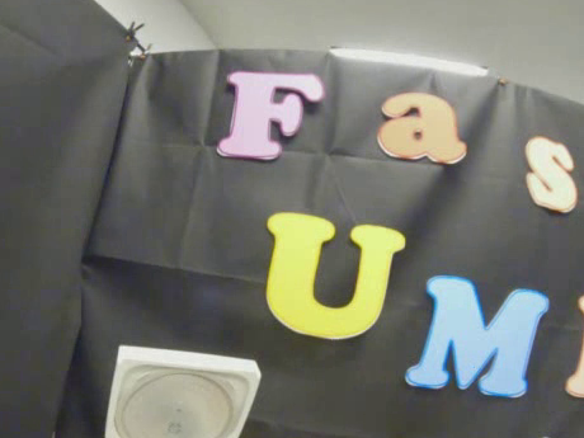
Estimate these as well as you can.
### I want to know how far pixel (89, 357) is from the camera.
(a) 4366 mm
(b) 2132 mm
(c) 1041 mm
(c) 1041 mm

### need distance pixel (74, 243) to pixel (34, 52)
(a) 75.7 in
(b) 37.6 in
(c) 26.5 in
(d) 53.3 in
(c) 26.5 in

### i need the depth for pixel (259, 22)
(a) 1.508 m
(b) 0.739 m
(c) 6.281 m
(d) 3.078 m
(d) 3.078 m

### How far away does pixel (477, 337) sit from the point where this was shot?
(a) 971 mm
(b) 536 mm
(a) 971 mm

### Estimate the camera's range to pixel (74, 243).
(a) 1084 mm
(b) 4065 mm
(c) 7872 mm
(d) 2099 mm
(a) 1084 mm

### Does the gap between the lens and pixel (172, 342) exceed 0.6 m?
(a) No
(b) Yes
(b) Yes

